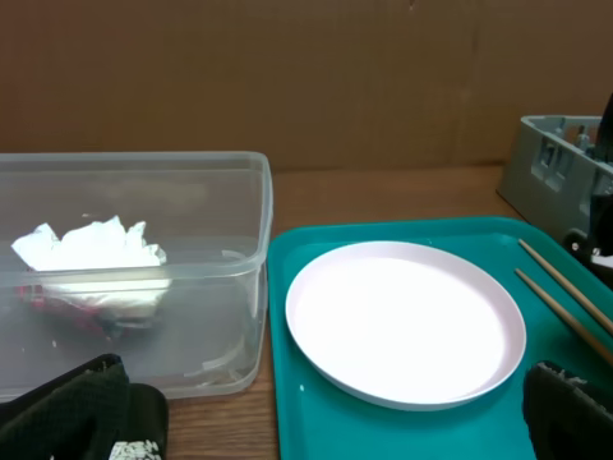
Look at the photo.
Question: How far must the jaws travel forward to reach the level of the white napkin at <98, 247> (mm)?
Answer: 217 millimeters

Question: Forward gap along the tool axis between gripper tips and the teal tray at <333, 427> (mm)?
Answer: 110 millimeters

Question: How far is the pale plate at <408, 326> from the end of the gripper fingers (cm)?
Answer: 25.4 centimeters

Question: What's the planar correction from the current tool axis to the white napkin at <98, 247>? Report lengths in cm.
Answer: left: 18.2 centimeters; down: 8.3 centimeters

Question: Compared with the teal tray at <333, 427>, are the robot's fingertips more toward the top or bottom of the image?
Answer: top

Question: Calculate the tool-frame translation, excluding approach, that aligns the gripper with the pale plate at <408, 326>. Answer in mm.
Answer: right: 64 millimeters; down: 146 millimeters

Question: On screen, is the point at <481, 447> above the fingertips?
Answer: no

